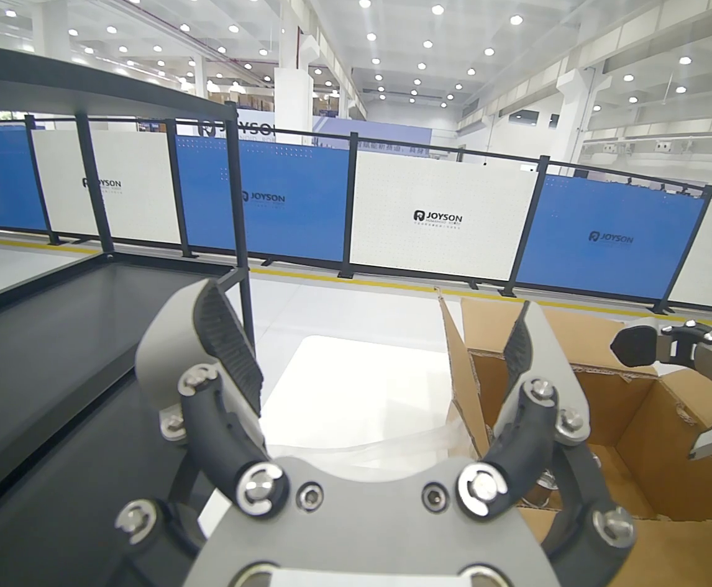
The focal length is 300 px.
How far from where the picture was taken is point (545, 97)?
4.887 meters

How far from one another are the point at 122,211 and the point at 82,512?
114.69 inches

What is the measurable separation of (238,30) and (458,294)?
505.6cm

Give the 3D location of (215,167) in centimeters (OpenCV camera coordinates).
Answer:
(-116.0, -104.4, 246.4)

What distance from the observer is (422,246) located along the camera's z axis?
2553 mm

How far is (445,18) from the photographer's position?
3.995 metres

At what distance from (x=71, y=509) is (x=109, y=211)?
2976 mm

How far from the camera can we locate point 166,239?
271.9cm

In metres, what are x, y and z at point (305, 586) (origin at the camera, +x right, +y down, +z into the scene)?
(-0.008, 0.048, 0.047)

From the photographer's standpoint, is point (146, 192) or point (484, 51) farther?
point (484, 51)

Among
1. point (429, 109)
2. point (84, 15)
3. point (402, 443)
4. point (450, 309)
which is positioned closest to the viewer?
point (402, 443)

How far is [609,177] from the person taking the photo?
2.203 m

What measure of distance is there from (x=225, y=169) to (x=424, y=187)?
1646mm

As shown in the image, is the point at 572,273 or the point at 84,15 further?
the point at 84,15

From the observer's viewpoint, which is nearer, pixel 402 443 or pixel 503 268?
pixel 402 443

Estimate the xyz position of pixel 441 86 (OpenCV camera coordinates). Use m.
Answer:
(1.687, -4.128, 5.643)

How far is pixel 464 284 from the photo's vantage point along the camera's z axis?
2685mm

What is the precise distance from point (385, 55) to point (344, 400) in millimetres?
6428

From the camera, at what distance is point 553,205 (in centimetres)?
225.4

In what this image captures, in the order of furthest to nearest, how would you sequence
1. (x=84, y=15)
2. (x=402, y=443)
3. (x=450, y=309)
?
(x=84, y=15) > (x=450, y=309) > (x=402, y=443)

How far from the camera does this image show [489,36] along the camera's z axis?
426.5 centimetres

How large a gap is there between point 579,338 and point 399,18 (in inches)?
218.48

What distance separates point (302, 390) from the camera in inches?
22.40
